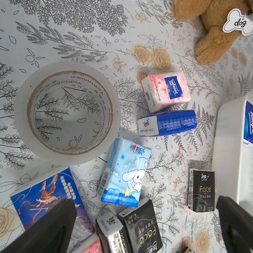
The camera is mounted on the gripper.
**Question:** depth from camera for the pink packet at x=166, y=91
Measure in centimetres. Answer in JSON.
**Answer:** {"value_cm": 24}

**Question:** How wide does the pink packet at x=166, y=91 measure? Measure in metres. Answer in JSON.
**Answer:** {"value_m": 0.05}

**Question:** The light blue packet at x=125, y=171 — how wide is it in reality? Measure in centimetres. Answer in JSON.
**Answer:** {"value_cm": 5}

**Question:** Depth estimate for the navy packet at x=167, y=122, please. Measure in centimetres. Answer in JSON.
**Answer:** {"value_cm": 20}

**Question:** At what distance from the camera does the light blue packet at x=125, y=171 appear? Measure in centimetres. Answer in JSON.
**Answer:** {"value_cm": 19}

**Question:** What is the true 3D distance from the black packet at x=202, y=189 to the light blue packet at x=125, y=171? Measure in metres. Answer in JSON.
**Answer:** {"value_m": 0.15}

